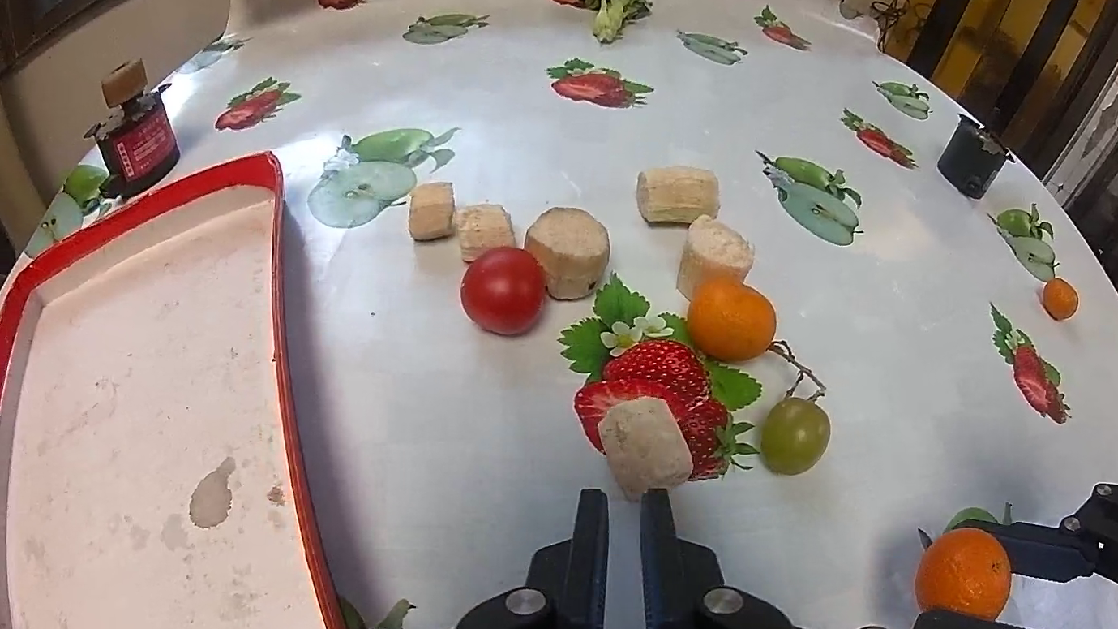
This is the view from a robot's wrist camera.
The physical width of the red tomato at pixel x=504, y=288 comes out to 3.1 cm.
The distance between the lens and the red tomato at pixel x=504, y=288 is 17.6 cm.
